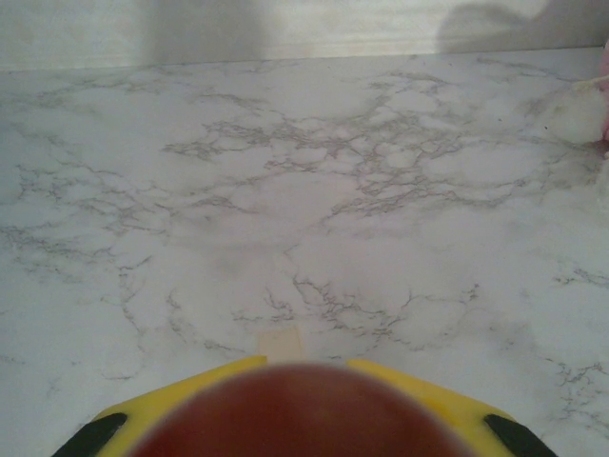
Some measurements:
(1) I need to know which is nearer the camera, the surface at column 528, row 179 or the surface at column 380, row 85.
Solution: Should be the surface at column 528, row 179.
(2) Give me the range from the camera to the surface at column 217, row 245.
Solution: Roughly 0.329 m.
(3) distance camera the surface at column 585, row 184
Solution: Estimated at 0.356 m.
